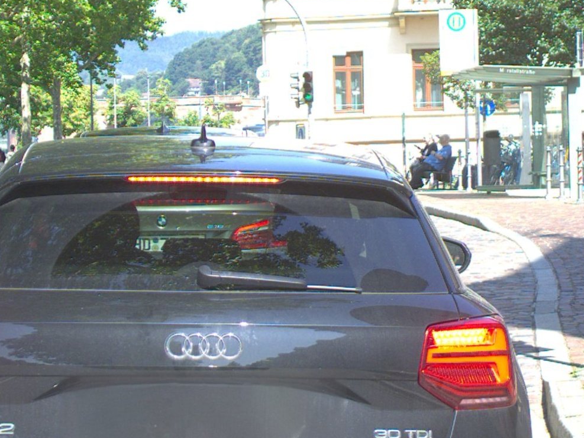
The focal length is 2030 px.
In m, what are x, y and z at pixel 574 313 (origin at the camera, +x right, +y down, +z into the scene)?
(2.16, 0.72, 15.62)

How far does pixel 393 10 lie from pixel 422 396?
64.3 m

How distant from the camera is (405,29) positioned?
68724 millimetres

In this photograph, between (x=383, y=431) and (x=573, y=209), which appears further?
(x=573, y=209)

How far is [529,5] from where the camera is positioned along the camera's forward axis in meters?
42.6

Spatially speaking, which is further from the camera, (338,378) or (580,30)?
(580,30)

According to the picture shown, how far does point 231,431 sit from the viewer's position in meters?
4.99

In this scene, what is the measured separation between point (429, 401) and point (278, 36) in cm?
6426

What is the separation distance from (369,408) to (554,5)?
38.1m

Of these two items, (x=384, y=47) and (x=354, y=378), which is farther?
(x=384, y=47)

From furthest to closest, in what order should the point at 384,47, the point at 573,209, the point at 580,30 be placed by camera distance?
the point at 384,47, the point at 580,30, the point at 573,209

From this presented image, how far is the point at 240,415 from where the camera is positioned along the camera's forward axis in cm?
502

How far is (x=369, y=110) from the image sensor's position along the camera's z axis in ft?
227

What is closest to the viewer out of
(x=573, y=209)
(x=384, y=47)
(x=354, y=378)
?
(x=354, y=378)

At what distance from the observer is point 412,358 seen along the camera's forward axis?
5.16 metres

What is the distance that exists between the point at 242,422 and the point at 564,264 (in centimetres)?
1644

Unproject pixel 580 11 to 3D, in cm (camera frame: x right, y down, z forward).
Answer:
(611, -437, 4311)

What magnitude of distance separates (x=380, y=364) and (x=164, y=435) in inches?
22.2

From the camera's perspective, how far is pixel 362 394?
4.96 m

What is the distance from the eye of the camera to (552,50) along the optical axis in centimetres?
4374

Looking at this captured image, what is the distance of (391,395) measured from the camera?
491cm

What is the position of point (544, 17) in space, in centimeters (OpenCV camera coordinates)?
(531, -421, 4274)

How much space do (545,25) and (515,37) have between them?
2.80 feet
